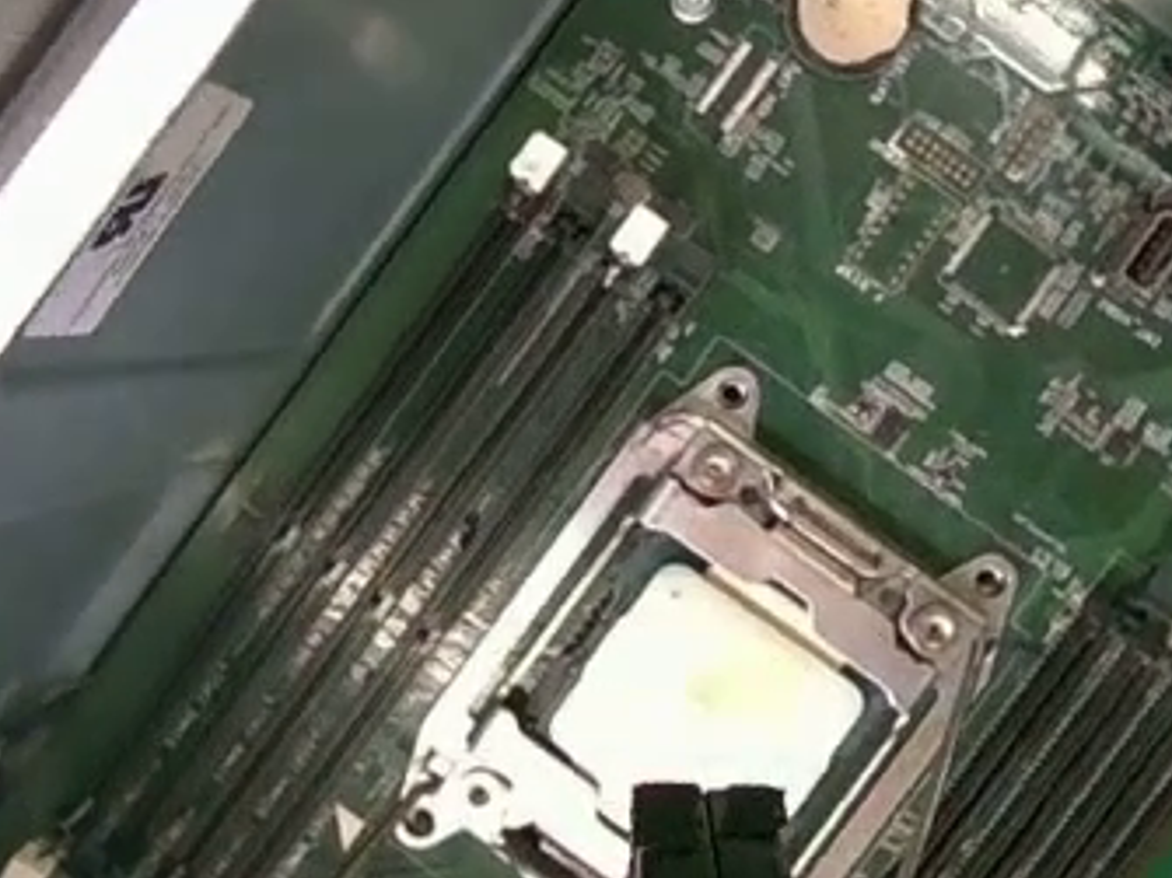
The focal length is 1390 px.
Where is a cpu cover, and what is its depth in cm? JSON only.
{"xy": [879, 631], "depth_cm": 23.7}
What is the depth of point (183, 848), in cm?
24.2
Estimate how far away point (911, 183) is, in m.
0.244
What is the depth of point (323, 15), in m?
0.145
